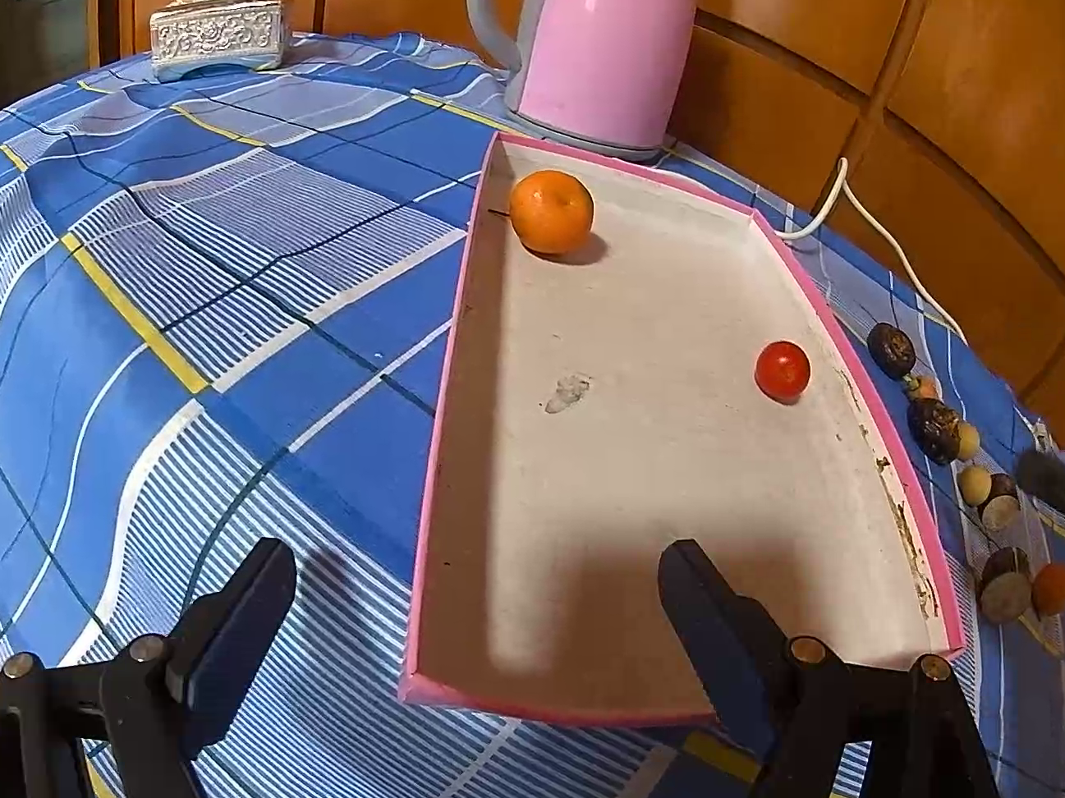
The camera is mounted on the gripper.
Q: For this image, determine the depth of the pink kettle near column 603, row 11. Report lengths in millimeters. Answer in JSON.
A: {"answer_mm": 281}
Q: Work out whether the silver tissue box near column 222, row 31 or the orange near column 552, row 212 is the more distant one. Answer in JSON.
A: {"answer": "silver tissue box"}
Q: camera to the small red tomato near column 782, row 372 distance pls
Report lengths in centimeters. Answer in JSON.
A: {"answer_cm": 18.9}
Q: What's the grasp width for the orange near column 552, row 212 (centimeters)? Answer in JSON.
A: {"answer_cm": 4.1}
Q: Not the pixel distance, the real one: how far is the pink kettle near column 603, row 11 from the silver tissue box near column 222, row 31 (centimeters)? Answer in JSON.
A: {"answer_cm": 43.2}
